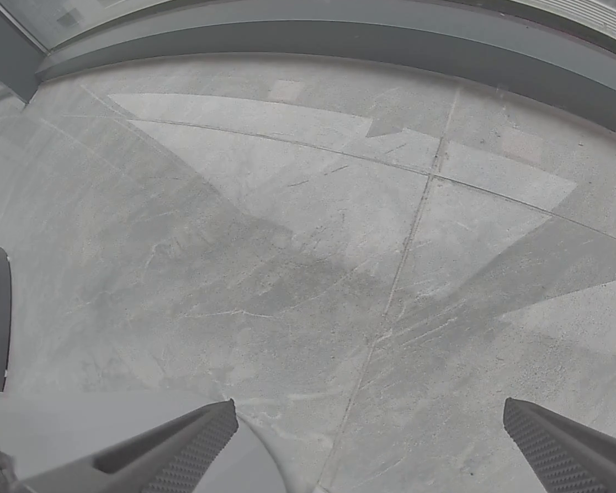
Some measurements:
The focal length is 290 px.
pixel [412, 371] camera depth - 17.7 cm.
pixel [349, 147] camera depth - 23.6 cm.
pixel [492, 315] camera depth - 16.7 cm.
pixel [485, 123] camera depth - 20.4 cm.
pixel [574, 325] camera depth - 14.4 cm.
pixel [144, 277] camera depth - 26.7 cm.
